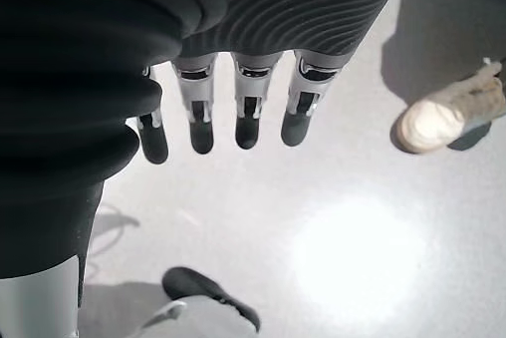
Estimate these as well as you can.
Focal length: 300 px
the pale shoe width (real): 9.0 centimetres
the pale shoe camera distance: 53.1 centimetres
